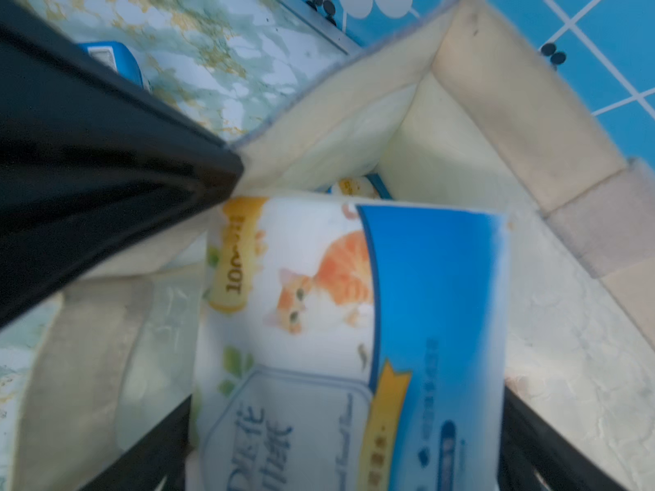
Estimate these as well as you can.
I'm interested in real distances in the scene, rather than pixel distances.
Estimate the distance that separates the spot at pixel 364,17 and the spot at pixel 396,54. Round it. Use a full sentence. A string stretched from the spot at pixel 364,17 to the spot at pixel 396,54 would measure 14 in.
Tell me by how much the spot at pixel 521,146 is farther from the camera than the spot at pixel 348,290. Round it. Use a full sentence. Along the optical axis, the spot at pixel 521,146 is offset behind the spot at pixel 348,290 by 1 in.
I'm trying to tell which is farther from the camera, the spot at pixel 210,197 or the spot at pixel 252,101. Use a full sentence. Depth comparison of the spot at pixel 210,197 and the spot at pixel 252,101: the farther is the spot at pixel 252,101.
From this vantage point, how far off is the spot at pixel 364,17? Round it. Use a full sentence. The picture puts the spot at pixel 364,17 at a depth of 14 in.
